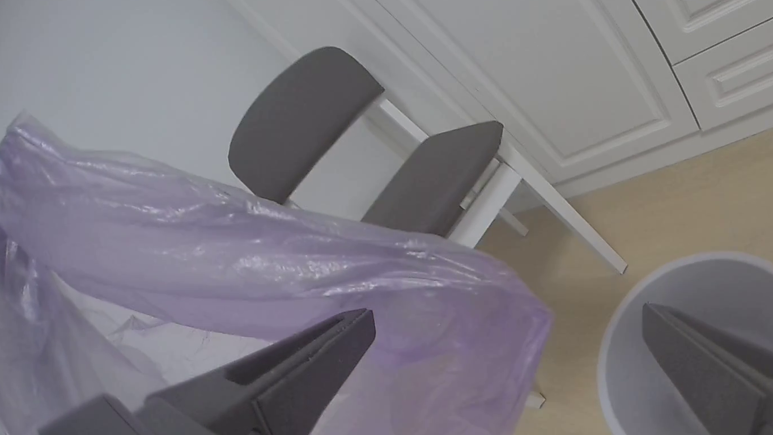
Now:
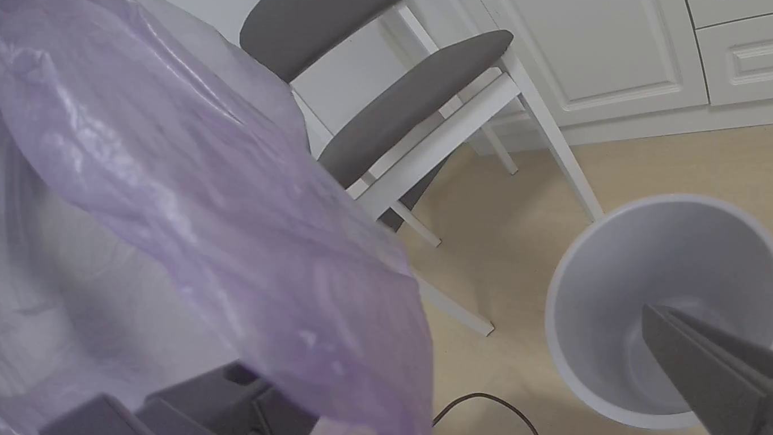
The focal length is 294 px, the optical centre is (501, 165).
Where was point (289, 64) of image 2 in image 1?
[284, 179]
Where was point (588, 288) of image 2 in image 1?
[632, 356]
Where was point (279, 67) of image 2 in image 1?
[274, 184]
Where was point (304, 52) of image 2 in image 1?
[296, 166]
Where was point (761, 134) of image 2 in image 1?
[756, 144]
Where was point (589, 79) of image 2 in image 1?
[580, 134]
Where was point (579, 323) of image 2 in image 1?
[631, 391]
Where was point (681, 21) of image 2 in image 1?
[657, 61]
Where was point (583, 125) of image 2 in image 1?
[582, 176]
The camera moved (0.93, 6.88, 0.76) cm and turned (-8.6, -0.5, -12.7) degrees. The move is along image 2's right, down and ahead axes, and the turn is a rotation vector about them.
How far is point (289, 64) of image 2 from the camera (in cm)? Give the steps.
In image 1: (284, 179)
Lens distortion: too large to triangulate
Depth by eye ≈ 54.5 cm
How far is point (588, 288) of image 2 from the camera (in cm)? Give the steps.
In image 1: (632, 356)
Lens distortion: too large to triangulate
Depth by eye ≈ 33.4 cm
